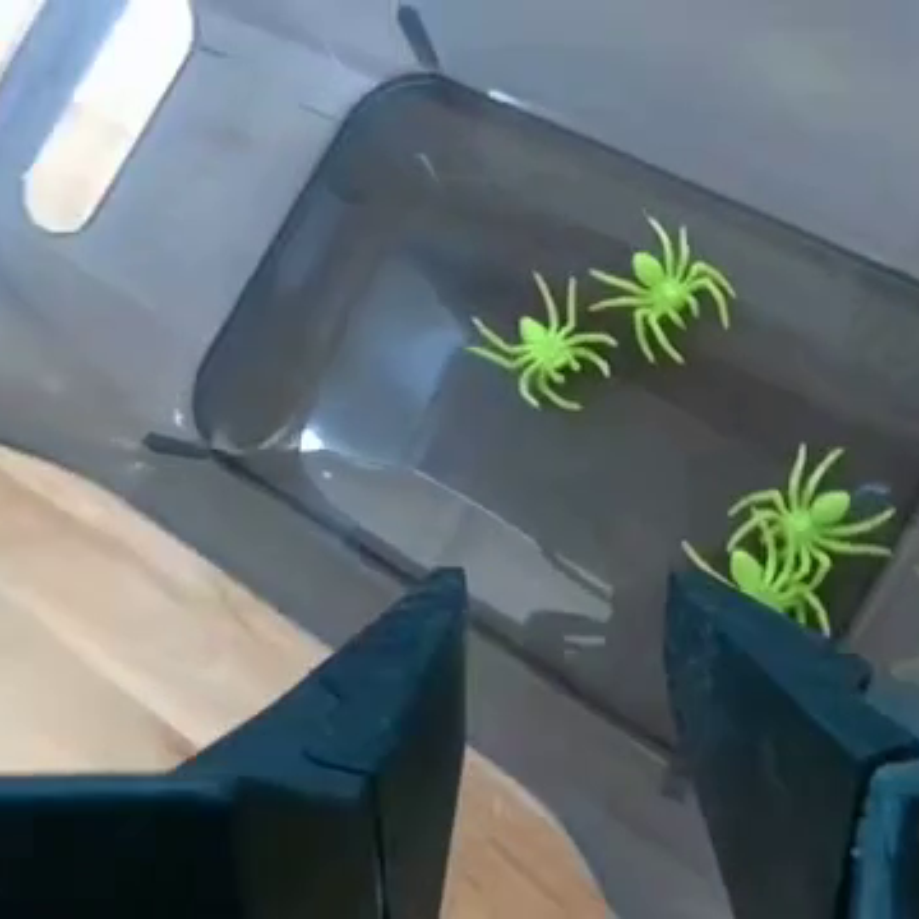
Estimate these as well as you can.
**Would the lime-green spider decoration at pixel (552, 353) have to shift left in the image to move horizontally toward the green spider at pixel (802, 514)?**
No

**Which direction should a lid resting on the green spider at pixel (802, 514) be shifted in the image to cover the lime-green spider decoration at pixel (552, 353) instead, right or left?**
Left

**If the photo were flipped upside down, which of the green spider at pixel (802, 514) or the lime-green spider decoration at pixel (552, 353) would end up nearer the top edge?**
The green spider

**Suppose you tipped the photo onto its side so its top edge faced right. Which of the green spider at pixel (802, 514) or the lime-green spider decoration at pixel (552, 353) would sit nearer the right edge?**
The lime-green spider decoration

